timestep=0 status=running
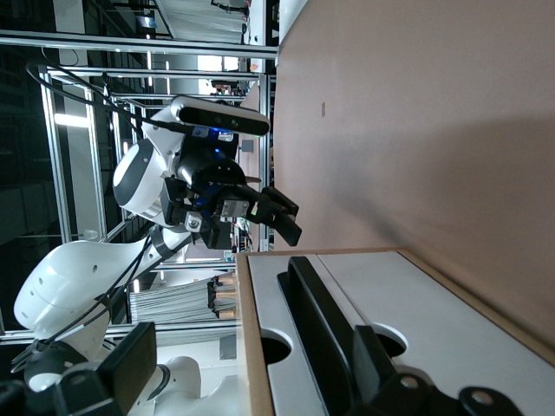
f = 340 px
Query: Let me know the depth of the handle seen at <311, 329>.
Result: around 22.1 cm
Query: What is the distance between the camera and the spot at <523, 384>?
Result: around 18.6 cm
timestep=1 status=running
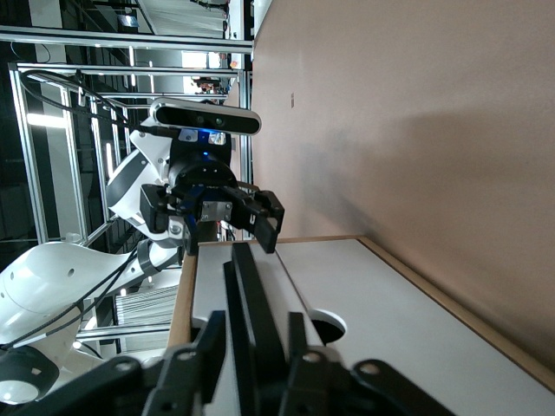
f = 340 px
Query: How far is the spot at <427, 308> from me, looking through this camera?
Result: around 23.5 cm
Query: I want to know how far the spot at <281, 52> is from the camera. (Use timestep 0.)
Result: around 121.4 cm
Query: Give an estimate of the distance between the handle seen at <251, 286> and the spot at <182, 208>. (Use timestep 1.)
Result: around 15.5 cm
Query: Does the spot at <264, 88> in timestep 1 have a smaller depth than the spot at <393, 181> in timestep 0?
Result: no
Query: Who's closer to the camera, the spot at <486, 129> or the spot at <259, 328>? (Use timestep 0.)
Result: the spot at <259, 328>
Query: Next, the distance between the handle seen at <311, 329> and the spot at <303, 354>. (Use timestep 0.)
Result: around 2.1 cm
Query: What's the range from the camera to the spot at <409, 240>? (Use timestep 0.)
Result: around 40.1 cm
